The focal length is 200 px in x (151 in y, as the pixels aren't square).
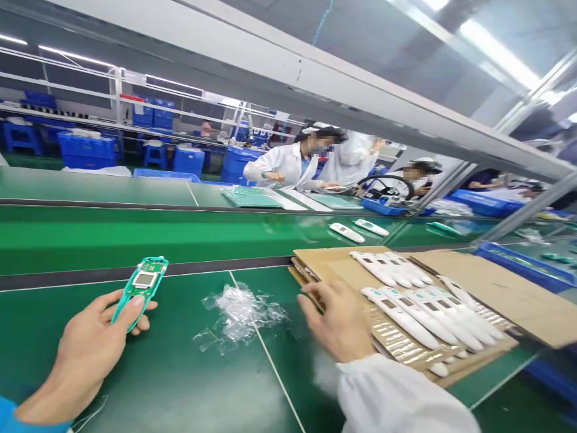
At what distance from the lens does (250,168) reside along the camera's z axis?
3.815 feet

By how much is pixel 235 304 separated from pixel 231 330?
53 millimetres

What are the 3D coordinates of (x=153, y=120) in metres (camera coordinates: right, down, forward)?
(-3.455, -3.322, 4.563)

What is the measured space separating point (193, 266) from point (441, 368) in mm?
453

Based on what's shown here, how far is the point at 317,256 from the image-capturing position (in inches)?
21.30

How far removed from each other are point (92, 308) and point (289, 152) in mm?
1297

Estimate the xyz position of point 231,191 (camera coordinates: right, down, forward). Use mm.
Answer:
(-270, -156, 917)

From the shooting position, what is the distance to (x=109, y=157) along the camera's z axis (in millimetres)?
2053

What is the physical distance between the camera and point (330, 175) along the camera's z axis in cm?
174.8

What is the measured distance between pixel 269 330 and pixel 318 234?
1747 mm

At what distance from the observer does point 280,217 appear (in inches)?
63.58

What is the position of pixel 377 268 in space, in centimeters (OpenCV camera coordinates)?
(20.5, 16.6, 55.8)

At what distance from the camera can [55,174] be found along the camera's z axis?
1.100 meters

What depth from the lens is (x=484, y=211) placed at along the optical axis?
258.5cm

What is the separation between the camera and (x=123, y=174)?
60.19 inches

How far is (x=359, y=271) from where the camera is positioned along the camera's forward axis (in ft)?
1.720
